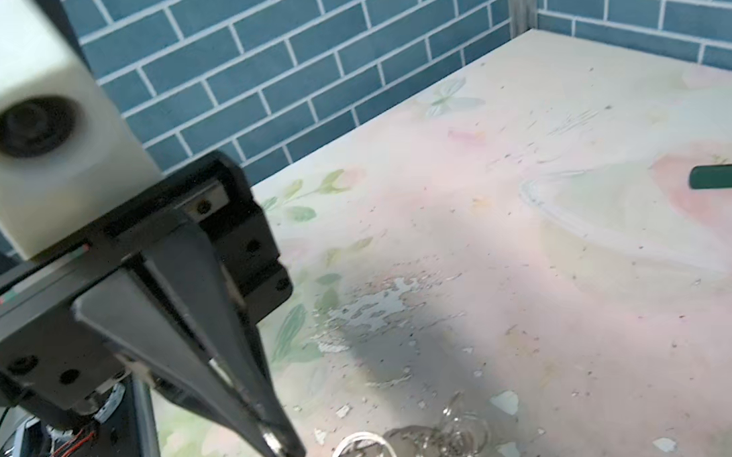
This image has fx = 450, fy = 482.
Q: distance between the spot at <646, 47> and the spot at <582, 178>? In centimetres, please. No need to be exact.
Roughly 32 centimetres.
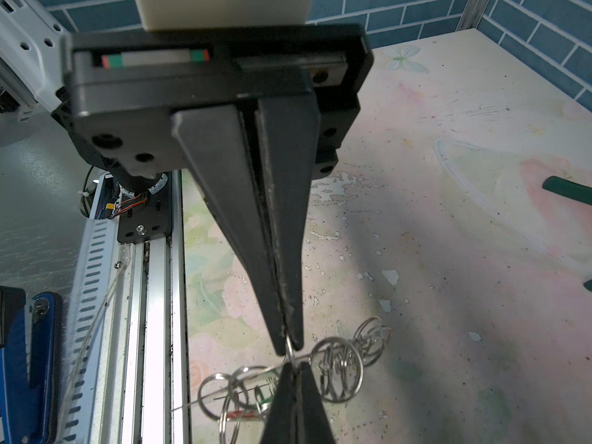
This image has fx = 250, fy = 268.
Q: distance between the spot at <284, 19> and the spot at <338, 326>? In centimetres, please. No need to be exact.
Roughly 26 centimetres.
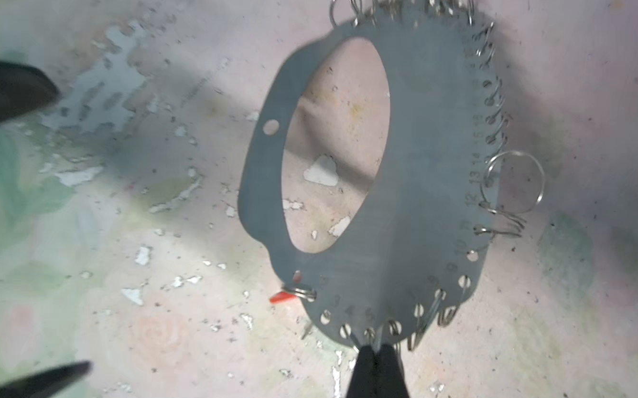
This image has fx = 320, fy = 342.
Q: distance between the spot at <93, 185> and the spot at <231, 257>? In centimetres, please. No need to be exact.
Roughly 10 centimetres.
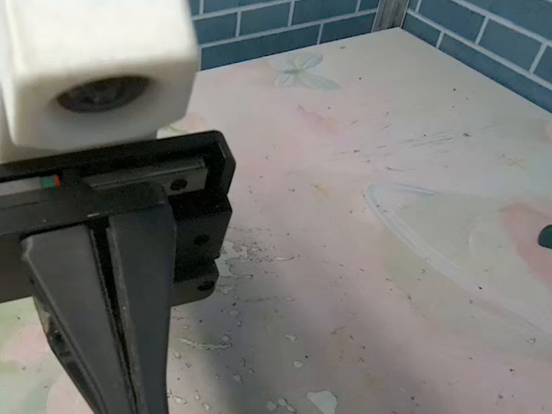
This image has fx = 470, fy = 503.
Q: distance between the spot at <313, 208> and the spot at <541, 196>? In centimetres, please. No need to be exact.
Roughly 23 centimetres.
